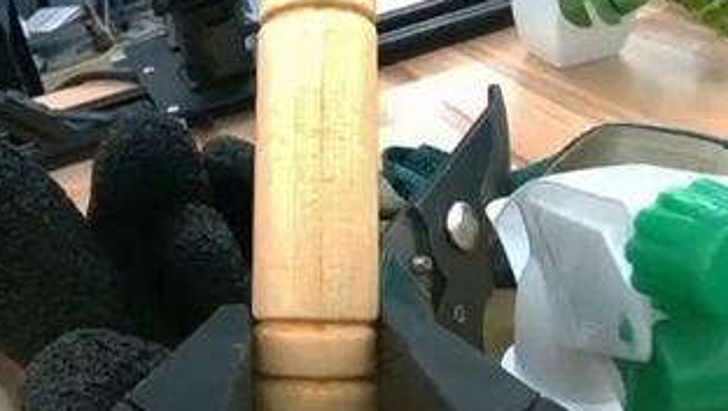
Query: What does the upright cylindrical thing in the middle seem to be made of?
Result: It seems to be made of light-coloured wood.
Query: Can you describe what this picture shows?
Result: A gripper's dark jaws are around a light wooden handle, with black textured gloves, a dark cutting tool and a green and white plastic item on or near a wooden surface.
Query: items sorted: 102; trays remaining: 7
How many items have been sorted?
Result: 102 items
Query: Length of the straight line joining the spot at pixel 115,281 and the point @ 316,131? Measure in centimeters.
Result: 5.5
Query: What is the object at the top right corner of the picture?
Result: It is a green leafy plant in a white pot.
